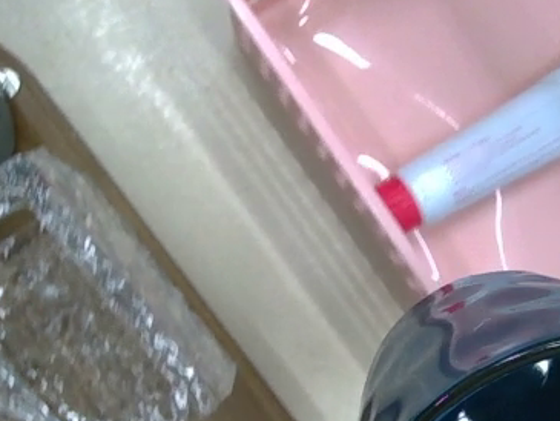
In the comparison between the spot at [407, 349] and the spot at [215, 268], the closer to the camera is the spot at [407, 349].
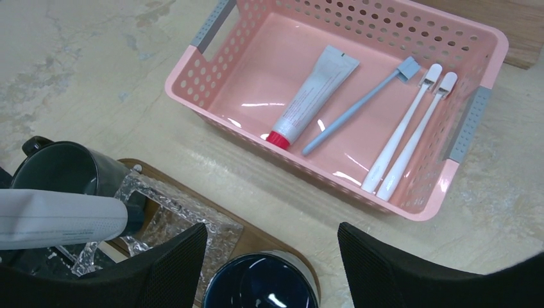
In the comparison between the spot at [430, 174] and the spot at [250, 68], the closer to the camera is the spot at [430, 174].
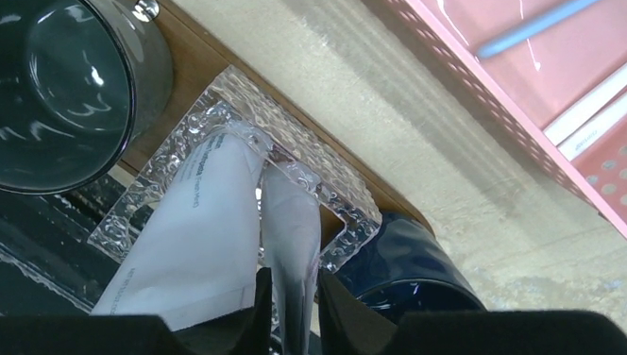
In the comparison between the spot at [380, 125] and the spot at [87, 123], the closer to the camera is the spot at [87, 123].
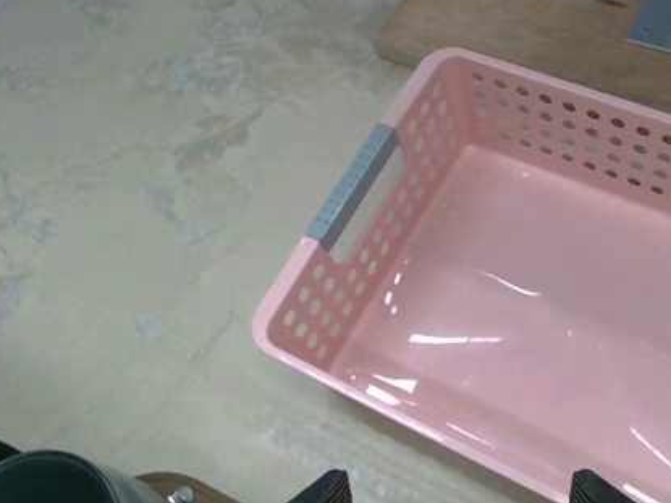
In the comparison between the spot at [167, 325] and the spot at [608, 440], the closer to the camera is the spot at [608, 440].
